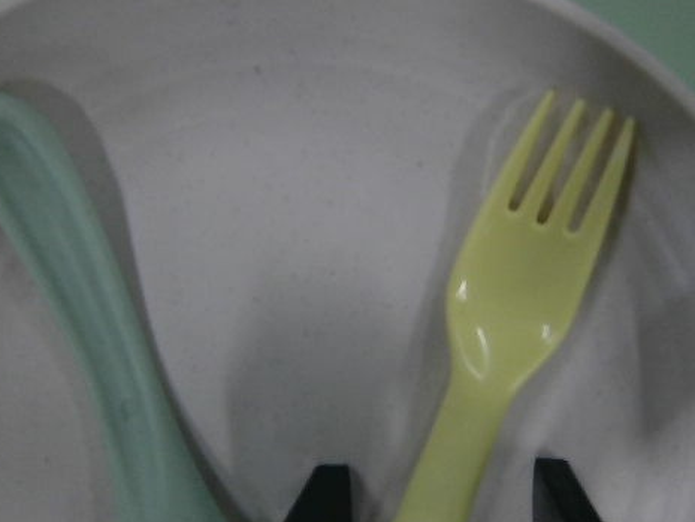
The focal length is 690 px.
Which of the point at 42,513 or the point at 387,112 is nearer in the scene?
the point at 387,112

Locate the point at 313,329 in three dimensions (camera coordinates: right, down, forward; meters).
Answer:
(-0.007, 0.014, 0.143)

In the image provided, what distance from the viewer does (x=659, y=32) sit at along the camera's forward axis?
0.131m

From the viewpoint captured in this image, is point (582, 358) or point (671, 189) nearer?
point (671, 189)

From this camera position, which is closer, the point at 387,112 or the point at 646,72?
the point at 646,72

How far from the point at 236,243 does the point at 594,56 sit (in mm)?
74

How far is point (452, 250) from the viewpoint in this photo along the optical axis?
139mm

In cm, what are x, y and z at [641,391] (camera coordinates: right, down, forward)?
(6.1, 2.7, 14.2)

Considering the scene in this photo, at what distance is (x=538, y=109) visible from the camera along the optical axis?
12.4 centimetres

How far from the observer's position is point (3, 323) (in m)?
0.144

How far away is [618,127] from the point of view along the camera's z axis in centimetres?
11.9

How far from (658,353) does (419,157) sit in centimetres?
6.3

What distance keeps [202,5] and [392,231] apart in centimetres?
5.4

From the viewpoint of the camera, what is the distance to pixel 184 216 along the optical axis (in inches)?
5.44

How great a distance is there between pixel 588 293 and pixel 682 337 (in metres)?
0.020

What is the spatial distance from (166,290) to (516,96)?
3.06 inches

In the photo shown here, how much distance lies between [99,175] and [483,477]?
10.0 centimetres

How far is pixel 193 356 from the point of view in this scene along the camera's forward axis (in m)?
0.144

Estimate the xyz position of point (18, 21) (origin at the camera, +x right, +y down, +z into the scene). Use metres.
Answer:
(-0.051, -0.037, 0.111)

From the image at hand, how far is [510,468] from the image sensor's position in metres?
0.148

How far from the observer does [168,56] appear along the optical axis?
0.411 feet

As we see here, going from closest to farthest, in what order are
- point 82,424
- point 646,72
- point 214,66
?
point 646,72, point 214,66, point 82,424

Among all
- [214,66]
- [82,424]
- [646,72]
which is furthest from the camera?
[82,424]
